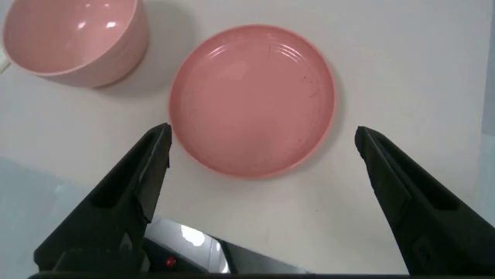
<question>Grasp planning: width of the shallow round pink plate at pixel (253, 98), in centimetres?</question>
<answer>18.0 centimetres wide.</answer>
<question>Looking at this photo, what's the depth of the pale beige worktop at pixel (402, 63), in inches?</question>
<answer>It's about 11.5 inches away.</answer>
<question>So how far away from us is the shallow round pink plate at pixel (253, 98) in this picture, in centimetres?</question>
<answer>It's about 29.7 centimetres away.</answer>
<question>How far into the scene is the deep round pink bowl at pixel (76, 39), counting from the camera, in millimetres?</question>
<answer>319 millimetres or so.</answer>
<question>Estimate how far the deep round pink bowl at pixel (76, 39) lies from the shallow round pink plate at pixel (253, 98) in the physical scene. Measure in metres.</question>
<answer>I'd say 0.240 metres.</answer>
